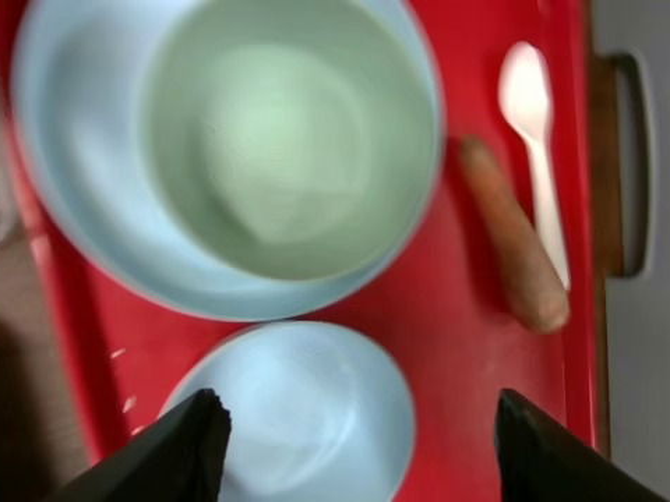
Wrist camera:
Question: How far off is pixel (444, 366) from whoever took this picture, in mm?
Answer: It's about 277 mm away.

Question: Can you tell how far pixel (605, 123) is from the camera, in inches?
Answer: About 11.6 in.

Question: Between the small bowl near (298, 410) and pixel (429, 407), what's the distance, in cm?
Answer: Roughly 8.5 cm in a straight line.

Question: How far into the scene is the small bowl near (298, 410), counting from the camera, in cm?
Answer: 24.6 cm from the camera.

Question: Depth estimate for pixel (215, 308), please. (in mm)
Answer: The camera is 218 mm from pixel (215, 308).

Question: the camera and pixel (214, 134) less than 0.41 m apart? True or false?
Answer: true

